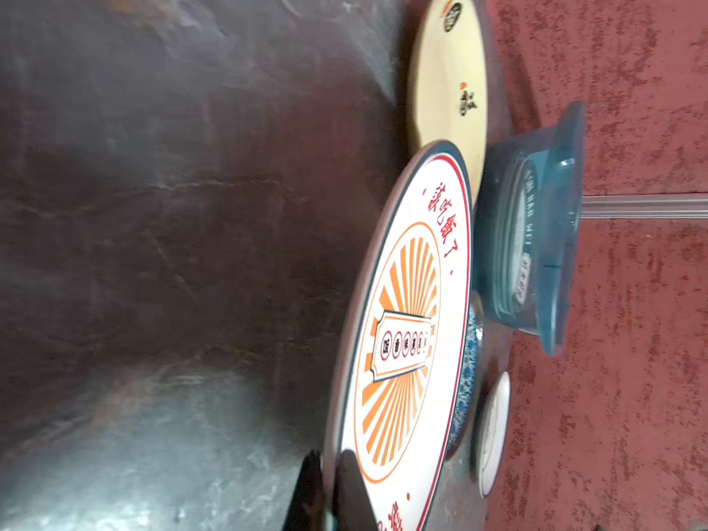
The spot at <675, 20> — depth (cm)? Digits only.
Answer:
37.1
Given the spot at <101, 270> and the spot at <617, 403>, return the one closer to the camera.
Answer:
spot at <101, 270>
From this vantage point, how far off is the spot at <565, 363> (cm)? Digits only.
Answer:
71.3
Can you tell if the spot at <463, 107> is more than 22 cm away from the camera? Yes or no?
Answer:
Yes
